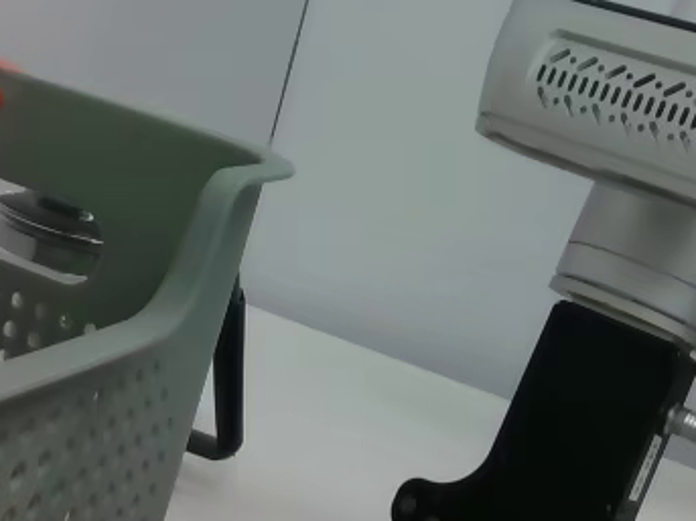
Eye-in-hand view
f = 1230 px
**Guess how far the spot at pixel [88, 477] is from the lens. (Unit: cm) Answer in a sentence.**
The distance between the lens and the spot at pixel [88, 477] is 29.7 cm.

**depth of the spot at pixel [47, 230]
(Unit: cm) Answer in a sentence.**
The distance between the lens and the spot at pixel [47, 230] is 54.7 cm.

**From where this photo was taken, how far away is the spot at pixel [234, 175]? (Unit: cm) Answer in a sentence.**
In camera coordinates, the spot at pixel [234, 175] has a depth of 31.4 cm.

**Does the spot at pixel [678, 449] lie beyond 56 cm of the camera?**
yes

